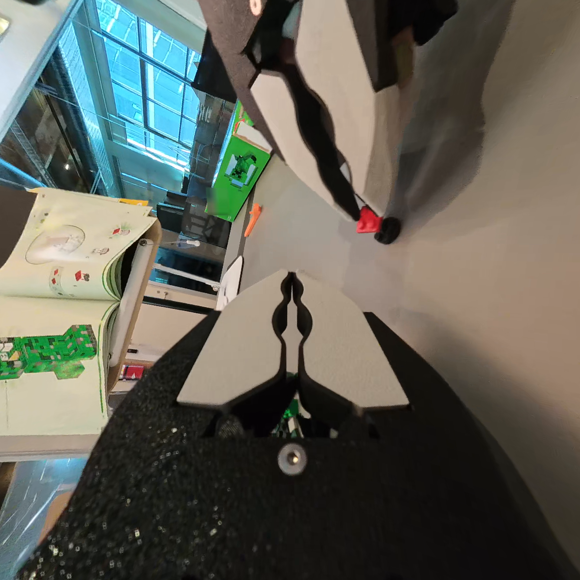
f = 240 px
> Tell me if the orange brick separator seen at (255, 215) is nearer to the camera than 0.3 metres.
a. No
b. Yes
a
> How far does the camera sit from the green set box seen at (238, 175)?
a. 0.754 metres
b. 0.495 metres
b
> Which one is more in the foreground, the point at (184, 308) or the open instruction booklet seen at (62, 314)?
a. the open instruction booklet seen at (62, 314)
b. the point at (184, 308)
a
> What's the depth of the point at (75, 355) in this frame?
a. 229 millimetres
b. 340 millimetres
b
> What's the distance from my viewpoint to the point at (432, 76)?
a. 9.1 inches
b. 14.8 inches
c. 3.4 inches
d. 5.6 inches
d
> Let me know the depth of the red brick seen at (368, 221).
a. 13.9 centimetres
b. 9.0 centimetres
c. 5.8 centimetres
a
